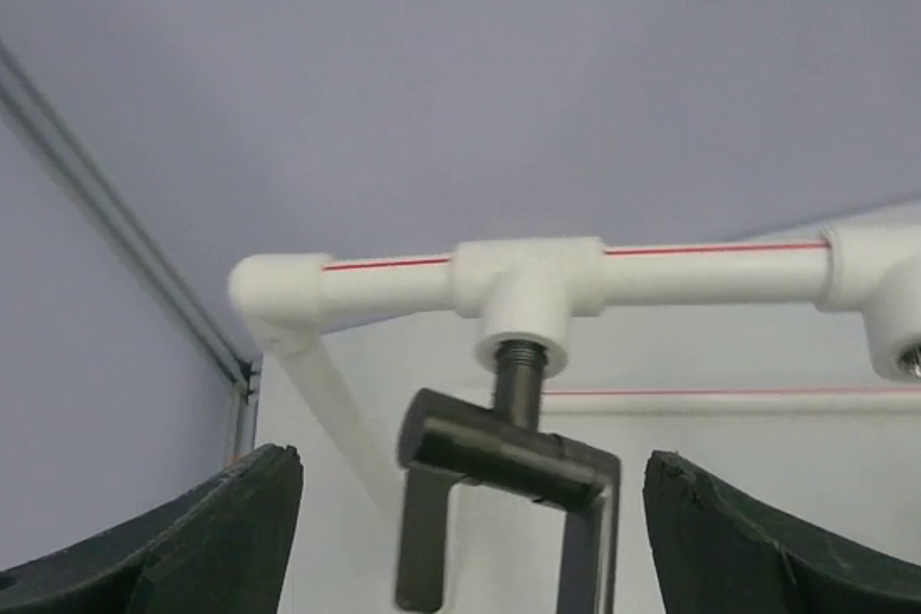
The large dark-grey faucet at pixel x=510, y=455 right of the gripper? Yes
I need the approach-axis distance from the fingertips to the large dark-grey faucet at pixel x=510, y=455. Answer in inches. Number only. 1.8
